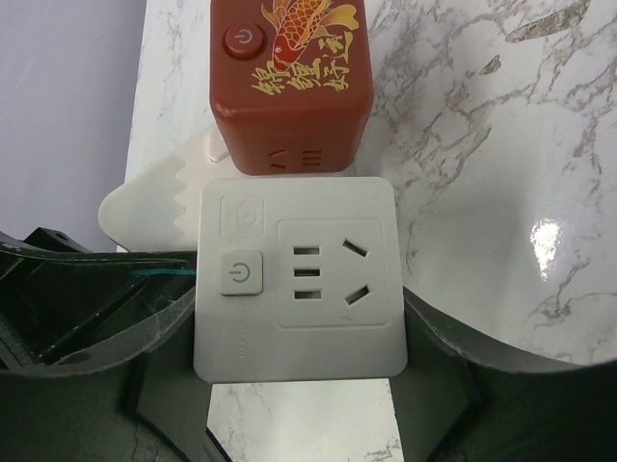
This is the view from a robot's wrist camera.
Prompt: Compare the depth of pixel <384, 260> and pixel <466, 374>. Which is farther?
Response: pixel <384, 260>

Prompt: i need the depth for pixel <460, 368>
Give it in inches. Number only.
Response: 2.8

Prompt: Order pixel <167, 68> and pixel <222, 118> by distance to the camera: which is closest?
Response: pixel <222, 118>

